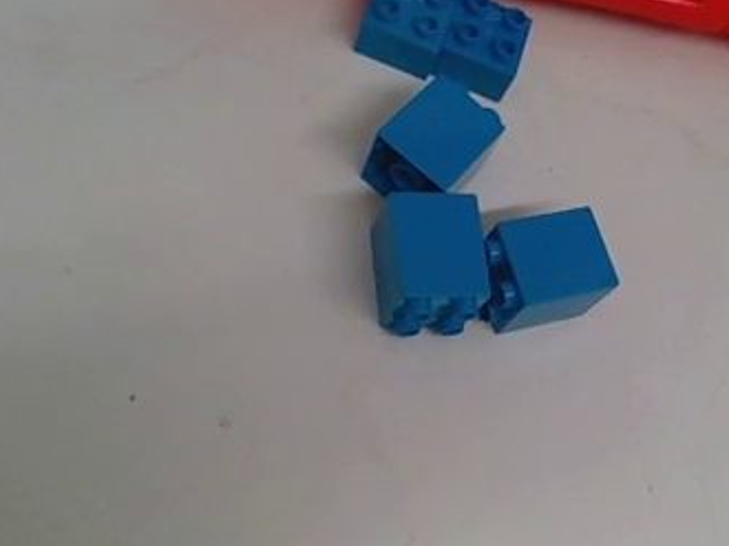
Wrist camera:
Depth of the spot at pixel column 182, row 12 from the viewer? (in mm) 345 mm
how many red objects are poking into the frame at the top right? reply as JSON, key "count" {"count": 1}
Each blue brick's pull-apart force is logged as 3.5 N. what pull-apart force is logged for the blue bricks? The logged pull-apart force is 3.5 N per blue brick.
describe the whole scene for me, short Blue studded toy bricks are grouped from the top middle down to the centre of a pale, slightly marked surface. Some have their studs facing up and others are tipped on their sides. A shiny red object is cut off by the top right edge, and the left side is mostly empty.
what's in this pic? A handful of blue toy building bricks lie on a whitish surface, with part of something red at the top right edge.
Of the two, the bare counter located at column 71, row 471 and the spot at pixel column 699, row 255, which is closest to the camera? The bare counter located at column 71, row 471
